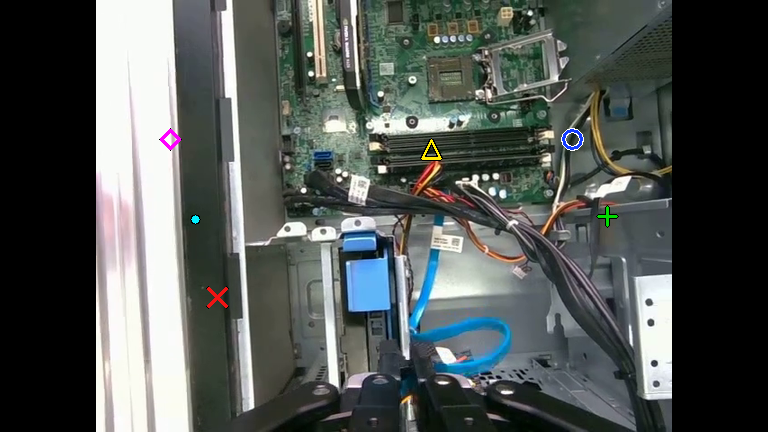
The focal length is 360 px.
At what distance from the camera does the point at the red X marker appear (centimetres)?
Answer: Approx. 17 cm.
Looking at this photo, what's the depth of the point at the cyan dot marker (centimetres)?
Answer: Approx. 17 cm.
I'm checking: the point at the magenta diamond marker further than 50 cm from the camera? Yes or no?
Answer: No.
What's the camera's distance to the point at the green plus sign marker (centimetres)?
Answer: Approx. 24 cm.
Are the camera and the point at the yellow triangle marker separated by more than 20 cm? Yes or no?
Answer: Yes.
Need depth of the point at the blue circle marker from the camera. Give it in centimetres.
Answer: Approx. 32 cm.
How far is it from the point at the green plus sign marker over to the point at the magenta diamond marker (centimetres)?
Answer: Approx. 39 cm.
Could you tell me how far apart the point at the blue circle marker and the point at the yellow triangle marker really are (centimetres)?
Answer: Approx. 13 cm.
